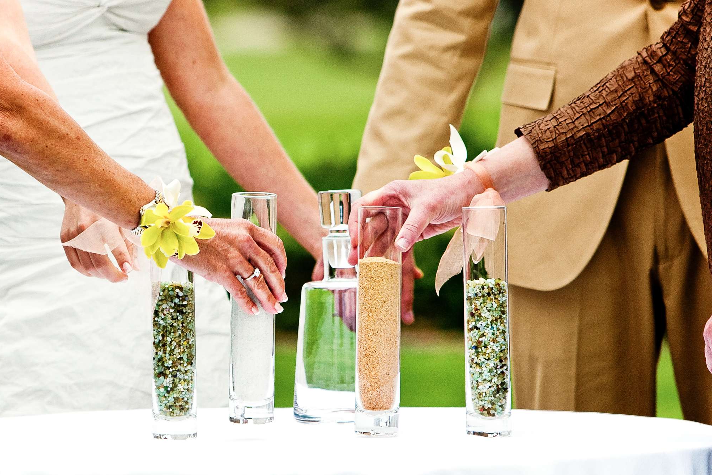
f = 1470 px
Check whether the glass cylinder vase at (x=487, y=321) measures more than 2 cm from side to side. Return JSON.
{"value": true}
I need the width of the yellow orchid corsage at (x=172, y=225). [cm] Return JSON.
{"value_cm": 9}
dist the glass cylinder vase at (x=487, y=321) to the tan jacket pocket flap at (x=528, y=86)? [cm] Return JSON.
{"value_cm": 72}
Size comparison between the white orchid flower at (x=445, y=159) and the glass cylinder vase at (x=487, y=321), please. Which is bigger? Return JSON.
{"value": "glass cylinder vase"}
